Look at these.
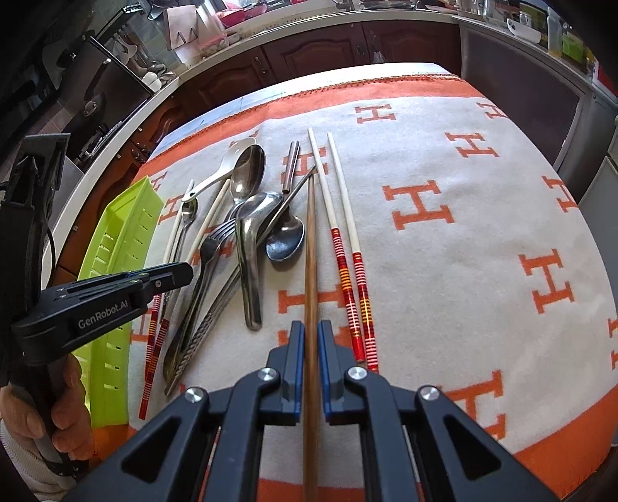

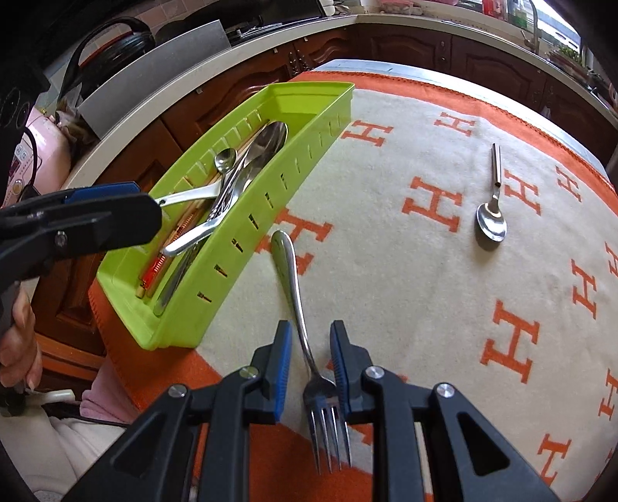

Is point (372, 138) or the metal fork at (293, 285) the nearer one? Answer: The metal fork at (293, 285) is closest.
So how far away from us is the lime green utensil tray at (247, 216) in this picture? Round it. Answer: Depth: 15 centimeters.
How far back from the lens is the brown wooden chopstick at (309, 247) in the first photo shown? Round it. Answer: The camera is 16 centimeters from the brown wooden chopstick at (309, 247) in the first photo shown.
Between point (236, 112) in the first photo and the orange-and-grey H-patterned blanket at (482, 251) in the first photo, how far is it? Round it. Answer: Best guess: 44 centimeters.
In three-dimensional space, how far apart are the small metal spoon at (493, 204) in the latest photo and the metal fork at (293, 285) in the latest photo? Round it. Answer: Looks like 17 centimeters.
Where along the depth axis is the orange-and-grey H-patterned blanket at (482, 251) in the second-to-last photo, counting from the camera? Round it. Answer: Approximately 13 centimeters.
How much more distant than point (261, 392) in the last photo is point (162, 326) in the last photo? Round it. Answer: Depth difference is 3 centimeters.
